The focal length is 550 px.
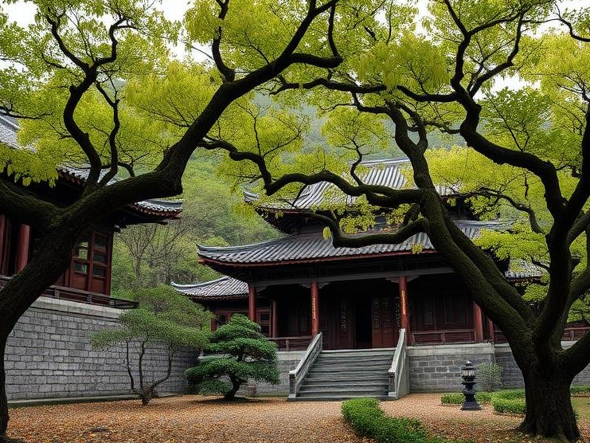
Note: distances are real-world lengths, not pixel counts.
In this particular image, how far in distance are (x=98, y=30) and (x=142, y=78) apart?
3.66 ft

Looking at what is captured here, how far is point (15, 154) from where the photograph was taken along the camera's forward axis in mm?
9278

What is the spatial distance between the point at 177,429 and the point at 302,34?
6.13 metres

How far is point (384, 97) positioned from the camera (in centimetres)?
780

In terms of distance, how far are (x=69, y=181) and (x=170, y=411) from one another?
6.84 meters

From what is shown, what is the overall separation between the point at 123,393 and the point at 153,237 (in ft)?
56.8

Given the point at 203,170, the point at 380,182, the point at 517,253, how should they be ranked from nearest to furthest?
the point at 517,253 < the point at 380,182 < the point at 203,170

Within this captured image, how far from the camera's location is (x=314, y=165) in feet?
36.6

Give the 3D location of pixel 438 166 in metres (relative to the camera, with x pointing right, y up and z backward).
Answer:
(3.17, 1.21, -12.06)

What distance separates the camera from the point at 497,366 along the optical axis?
54.3 feet

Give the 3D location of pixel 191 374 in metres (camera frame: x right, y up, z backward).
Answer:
(-2.76, -4.11, -15.13)

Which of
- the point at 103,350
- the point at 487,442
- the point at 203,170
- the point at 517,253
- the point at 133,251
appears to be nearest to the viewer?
the point at 487,442

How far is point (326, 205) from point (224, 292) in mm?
13348

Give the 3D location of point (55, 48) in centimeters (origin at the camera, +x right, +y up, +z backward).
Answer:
(-362, 263, -869)

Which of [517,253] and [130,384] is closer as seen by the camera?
[517,253]

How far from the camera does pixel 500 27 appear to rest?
756cm

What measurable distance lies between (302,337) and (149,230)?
1801cm

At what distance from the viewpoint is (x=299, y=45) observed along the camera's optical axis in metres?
8.16

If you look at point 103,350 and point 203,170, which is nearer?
point 103,350

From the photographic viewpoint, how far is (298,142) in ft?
35.6

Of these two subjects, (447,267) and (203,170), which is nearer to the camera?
(447,267)

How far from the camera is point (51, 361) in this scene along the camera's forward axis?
14332mm

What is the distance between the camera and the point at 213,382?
15.0 metres
